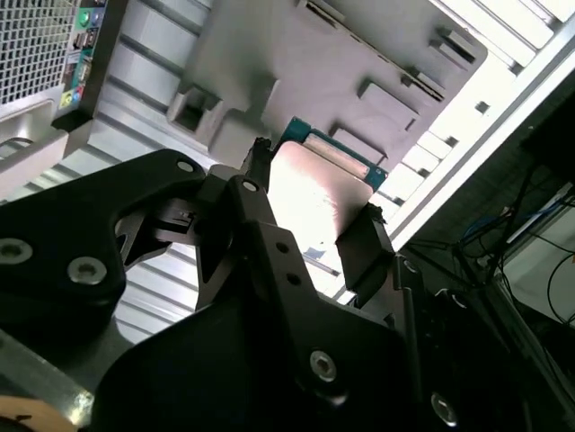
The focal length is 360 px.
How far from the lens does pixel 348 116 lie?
33.3 cm

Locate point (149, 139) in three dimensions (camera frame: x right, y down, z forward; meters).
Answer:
(-0.139, -0.075, 0.361)

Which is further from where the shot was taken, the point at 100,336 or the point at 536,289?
the point at 536,289

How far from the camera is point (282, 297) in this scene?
7.1cm

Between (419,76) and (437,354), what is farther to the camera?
(419,76)

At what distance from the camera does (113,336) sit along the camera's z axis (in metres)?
0.064

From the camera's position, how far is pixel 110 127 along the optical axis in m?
0.355

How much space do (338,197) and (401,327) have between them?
6.7cm

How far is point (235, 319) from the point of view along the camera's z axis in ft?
0.235

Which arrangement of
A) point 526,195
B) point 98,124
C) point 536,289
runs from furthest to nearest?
point 536,289
point 526,195
point 98,124

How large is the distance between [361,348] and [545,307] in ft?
5.512

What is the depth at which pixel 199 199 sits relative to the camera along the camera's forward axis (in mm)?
102

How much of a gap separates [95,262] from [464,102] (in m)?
0.349

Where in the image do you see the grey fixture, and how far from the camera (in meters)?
(296, 64), 0.312 meters

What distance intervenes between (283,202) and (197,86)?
22.7 cm

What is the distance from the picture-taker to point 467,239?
1.275 m

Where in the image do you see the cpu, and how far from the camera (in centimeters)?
(315, 193), 14.4 centimeters

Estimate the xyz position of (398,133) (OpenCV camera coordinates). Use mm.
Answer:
(107, -76, 338)

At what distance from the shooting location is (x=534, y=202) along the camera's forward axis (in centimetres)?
126.7
